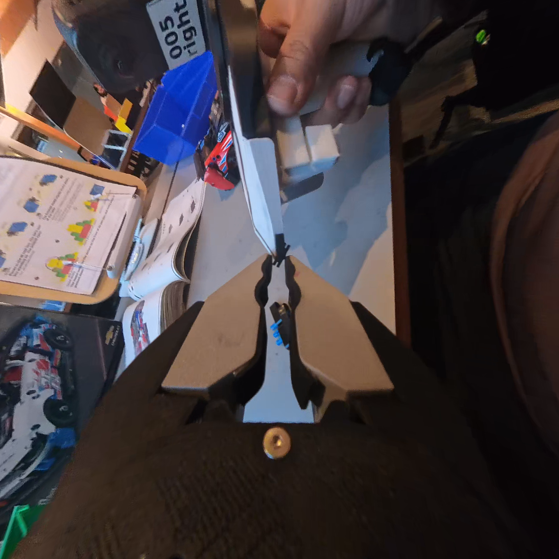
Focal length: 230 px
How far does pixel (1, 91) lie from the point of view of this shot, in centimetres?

443.6 cm

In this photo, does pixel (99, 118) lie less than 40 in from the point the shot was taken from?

no

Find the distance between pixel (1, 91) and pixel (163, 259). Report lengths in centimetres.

736.3 cm

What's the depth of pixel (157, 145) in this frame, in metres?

0.604 m

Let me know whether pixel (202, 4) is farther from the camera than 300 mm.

no

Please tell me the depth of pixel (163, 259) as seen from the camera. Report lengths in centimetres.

40.4 cm

